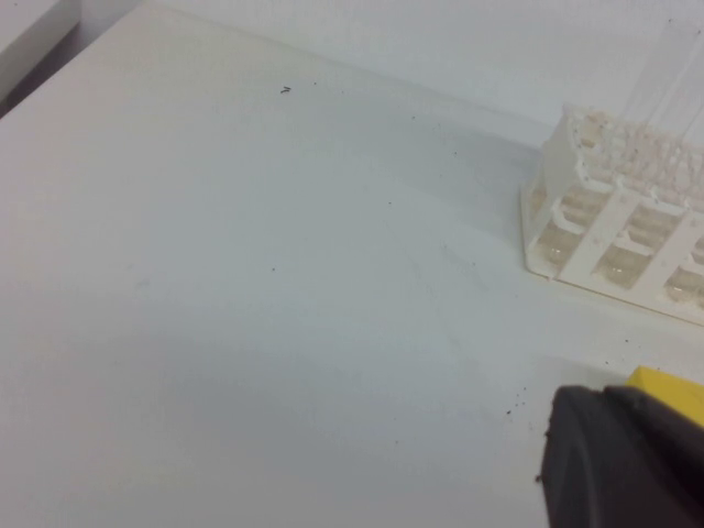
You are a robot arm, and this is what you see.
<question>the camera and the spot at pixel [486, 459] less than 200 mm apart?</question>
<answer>Nope</answer>
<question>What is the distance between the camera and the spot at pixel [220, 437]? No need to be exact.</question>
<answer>Approx. 317 mm</answer>
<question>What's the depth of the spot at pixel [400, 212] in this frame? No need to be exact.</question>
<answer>Approx. 507 mm</answer>
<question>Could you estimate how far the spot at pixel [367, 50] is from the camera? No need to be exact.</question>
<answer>Approx. 698 mm</answer>
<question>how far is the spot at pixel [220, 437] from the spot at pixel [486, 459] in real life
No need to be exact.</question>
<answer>Approx. 135 mm</answer>
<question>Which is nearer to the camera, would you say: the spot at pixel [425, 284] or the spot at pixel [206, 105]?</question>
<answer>The spot at pixel [425, 284]</answer>
